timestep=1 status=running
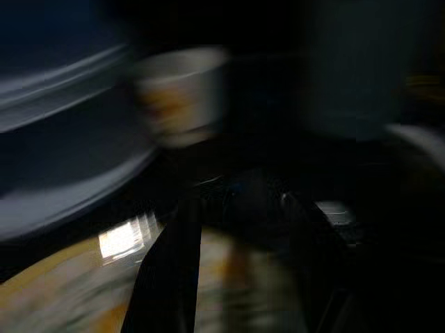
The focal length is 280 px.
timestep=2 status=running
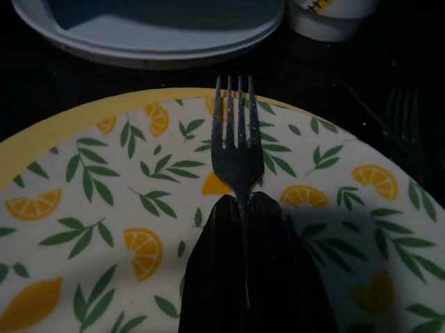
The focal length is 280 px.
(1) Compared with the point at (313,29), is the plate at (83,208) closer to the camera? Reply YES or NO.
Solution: YES
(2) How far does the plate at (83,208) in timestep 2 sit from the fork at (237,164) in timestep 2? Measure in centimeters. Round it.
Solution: I get 6 centimetres.
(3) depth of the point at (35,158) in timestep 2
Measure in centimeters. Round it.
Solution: I'd estimate 11 centimetres.
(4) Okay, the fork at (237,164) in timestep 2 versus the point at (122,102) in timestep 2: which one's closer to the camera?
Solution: The fork at (237,164) in timestep 2 is nearer the lens.
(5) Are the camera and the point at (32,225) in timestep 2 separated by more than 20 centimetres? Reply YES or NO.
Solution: NO
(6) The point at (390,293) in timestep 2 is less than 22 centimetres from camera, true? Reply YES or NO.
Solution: YES
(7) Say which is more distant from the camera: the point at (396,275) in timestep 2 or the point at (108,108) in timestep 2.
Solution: Farther: the point at (108,108) in timestep 2
